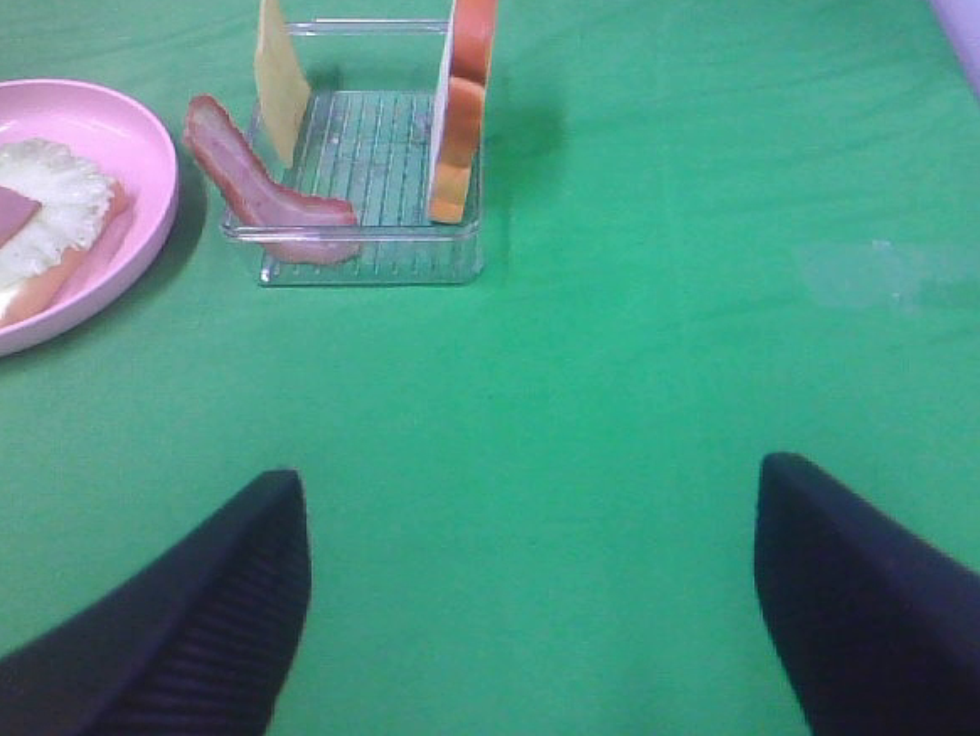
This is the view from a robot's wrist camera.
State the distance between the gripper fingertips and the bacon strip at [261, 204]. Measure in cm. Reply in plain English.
The bacon strip at [261, 204] is 36.4 cm away.
